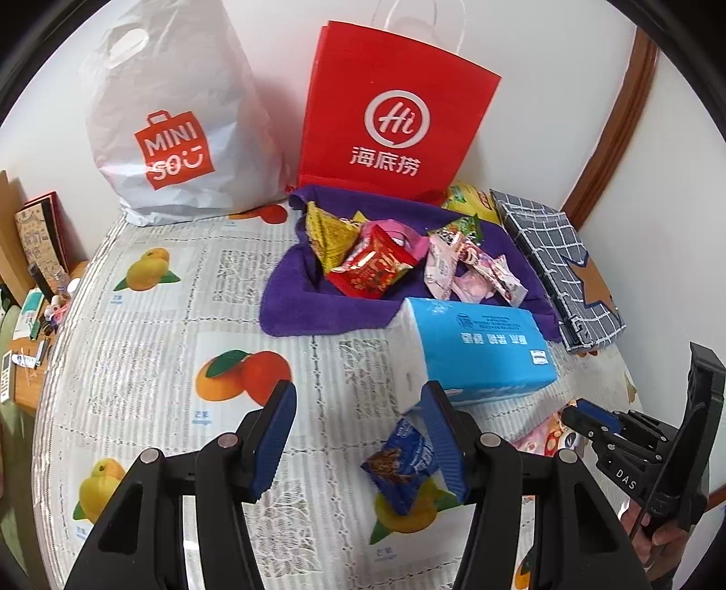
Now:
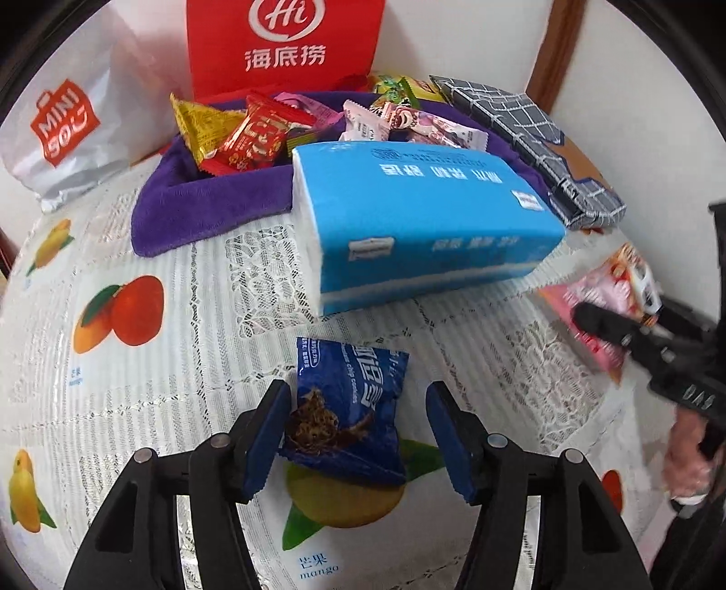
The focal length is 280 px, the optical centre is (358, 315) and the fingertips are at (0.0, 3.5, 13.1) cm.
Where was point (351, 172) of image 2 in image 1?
[446, 338]
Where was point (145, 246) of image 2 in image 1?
[274, 328]
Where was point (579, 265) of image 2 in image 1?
[567, 387]
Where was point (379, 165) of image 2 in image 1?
[460, 333]
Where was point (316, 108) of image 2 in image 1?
[410, 235]
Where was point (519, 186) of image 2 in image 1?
[536, 343]
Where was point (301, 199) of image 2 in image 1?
[407, 339]
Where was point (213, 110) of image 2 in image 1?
[339, 223]
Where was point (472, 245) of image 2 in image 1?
[499, 389]
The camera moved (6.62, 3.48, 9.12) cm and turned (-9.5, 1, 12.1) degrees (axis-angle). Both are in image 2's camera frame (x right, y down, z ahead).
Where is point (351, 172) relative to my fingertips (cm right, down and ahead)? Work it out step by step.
Match in image 1: (446, 338)
Lens distortion: too large to triangulate
Depth ~ 11.8 cm
Right of the camera ~ -0.3 cm
Down from the camera ~ -6.7 cm
Offset = (right, down, depth) - fingertips = (-0.3, -6.7, 11.8) - (0.0, 3.5, 13.1) = (-0.3, -10.2, -1.3) cm
Between the fingers? no
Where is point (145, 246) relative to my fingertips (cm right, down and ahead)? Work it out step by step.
Match in image 1: (274, 328)
Lens distortion: too large to triangulate
Depth ~ 14.6 cm
Right of the camera ~ -14.6 cm
Down from the camera ~ -4.7 cm
Offset = (right, down, depth) - fingertips = (-14.6, -4.7, 14.6) - (0.0, 3.5, 13.1) = (-14.6, -8.2, 1.5) cm
Between the fingers? no
